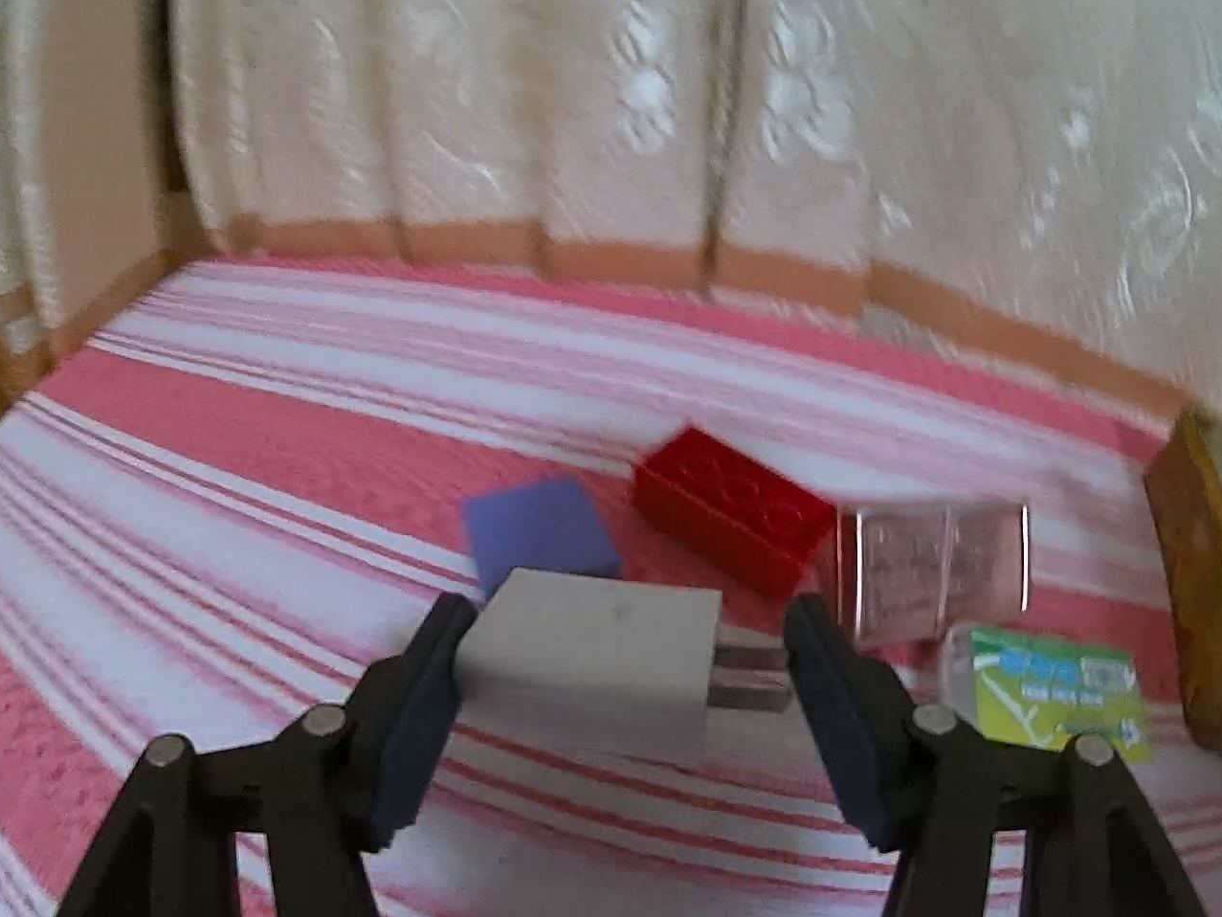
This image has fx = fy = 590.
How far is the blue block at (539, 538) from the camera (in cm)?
17.0
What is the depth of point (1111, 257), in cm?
25.7
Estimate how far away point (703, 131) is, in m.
0.26
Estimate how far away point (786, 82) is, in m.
0.23
